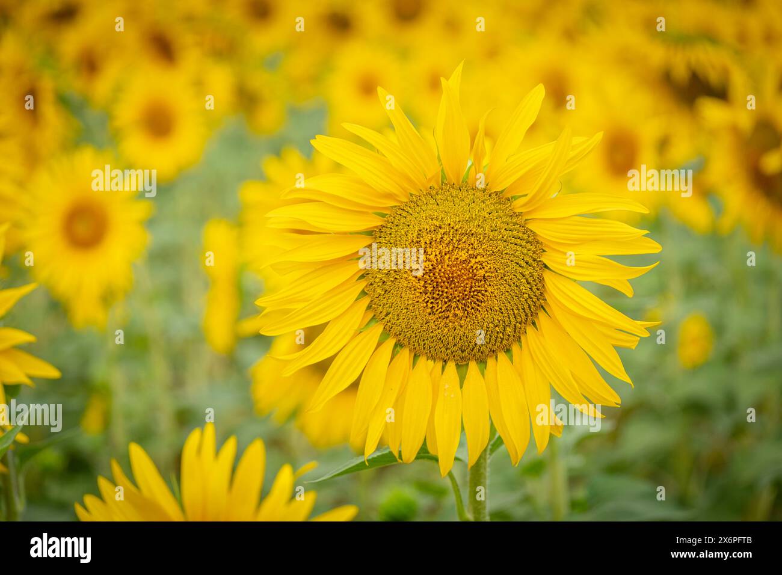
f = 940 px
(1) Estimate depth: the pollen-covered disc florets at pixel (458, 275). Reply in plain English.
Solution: 50.2 cm, roughly.
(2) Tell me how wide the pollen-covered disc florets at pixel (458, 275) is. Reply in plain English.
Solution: My estimate is 9.3 cm.
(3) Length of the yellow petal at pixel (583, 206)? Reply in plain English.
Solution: I'd put the yellow petal at pixel (583, 206) at 6.3 cm.
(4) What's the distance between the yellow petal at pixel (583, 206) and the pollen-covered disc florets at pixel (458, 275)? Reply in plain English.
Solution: About 7.5 cm, straight-line.
